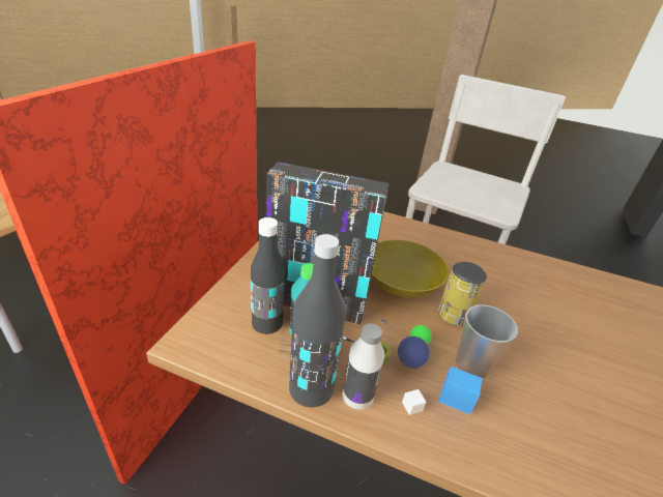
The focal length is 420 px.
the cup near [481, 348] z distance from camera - 69.6 cm
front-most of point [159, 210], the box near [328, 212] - the box near [328, 212]
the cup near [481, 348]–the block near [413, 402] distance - 14.5 cm
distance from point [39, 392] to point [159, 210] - 85.4 cm
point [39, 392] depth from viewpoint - 132.0 cm
